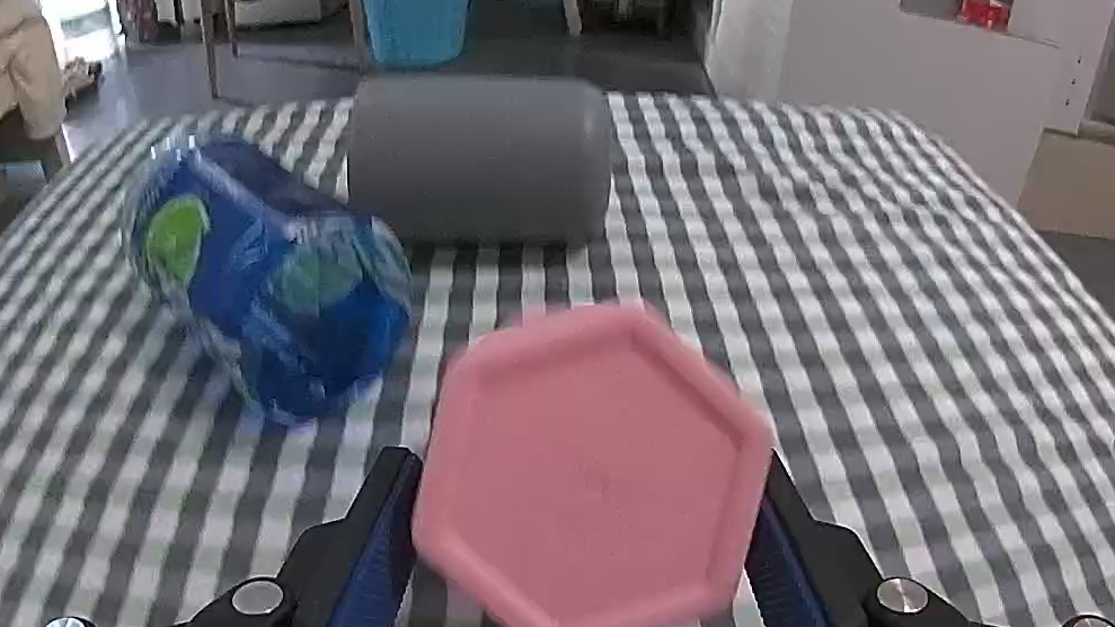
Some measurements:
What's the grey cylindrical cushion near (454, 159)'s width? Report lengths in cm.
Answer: 6.7
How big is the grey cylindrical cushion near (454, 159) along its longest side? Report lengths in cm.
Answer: 10.2
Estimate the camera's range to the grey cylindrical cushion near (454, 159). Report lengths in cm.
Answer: 25.8
